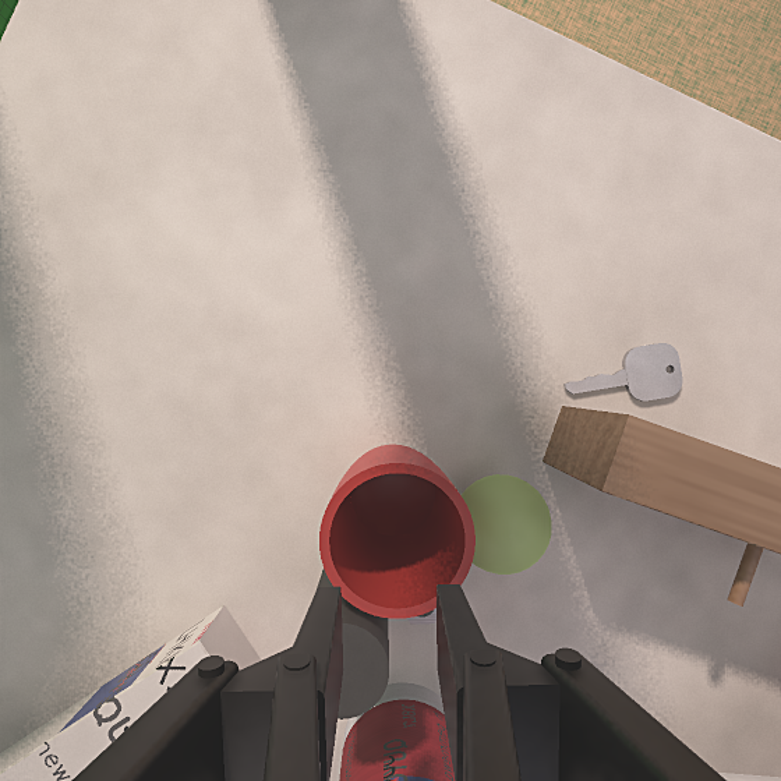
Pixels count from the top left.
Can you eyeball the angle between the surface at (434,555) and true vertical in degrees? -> 1
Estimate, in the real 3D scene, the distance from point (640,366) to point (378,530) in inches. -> 6
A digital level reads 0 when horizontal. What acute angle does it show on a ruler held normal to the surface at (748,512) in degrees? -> 90
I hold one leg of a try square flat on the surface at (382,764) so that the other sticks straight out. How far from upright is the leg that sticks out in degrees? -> 90
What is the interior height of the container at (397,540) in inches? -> 3
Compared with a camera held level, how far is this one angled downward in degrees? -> 89
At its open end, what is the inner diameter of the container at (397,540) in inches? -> 2
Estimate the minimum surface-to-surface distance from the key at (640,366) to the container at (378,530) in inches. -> 3
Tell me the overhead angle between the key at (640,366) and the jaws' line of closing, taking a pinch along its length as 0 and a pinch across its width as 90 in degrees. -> 8
